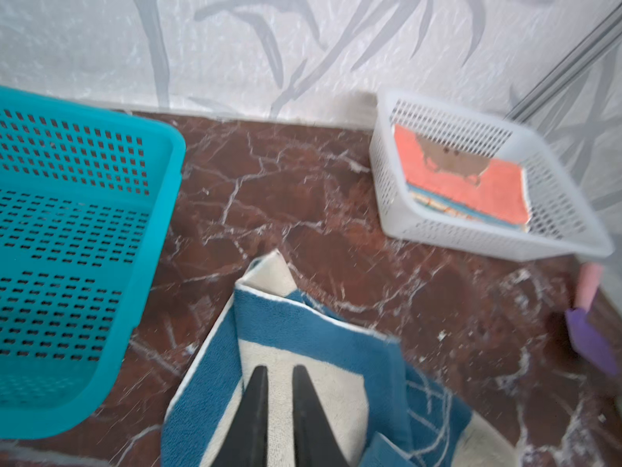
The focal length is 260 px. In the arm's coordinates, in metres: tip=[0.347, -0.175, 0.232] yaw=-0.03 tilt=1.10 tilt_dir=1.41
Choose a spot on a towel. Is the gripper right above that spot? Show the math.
Towel: at (399, 420)
Where the gripper would land: (224, 416)
Error right in the image ≈ 0.188 m
Error up in the image ≈ -0.004 m
Image right, in the arm's axes = (cos(yaw), sin(yaw)) = (cos(-0.03), sin(-0.03)) = (1.000, -0.030)
Image up, in the arm's axes = (-sin(yaw), cos(yaw)) = (0.030, 1.000)
Move = error right × image right + error up × image up = 0.188 × (1.000, -0.030) + (-0.004) × (0.030, 1.000) = (0.188, -0.010) m
Goal = tip + move = (0.347, -0.175) + (0.188, -0.010) = (0.535, -0.185) m
Length of the move = √(0.188² + (-0.010)²) = 0.188 m
Lined up (within 0.02 m)? 0.188 ≥ 0.02, so no
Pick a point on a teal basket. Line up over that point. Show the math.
Teal basket: at (44, 182)
Where the gripper would land: (224, 416)
Error right in the image ≈ -0.247 m
Error up in the image ≈ 0.225 m
Image right, in the arm's axes = (cos(yaw), sin(yaw)) = (cos(-0.03), sin(-0.03)) = (1.000, -0.030)
Image up, in the arm's axes = (-sin(yaw), cos(yaw)) = (0.030, 1.000)
Move = error right × image right + error up × image up = -0.247 × (1.000, -0.030) + 0.225 × (0.030, 1.000) = (-0.240, 0.232) m
Goal = tip + move = (0.347, -0.175) + (-0.240, 0.232) = (0.107, 0.057) m
Length of the move = √((-0.240)² + 0.232²) = 0.334 m
Lined up to begin with (within 0.02 m)? 0.334 ≥ 0.02, so no
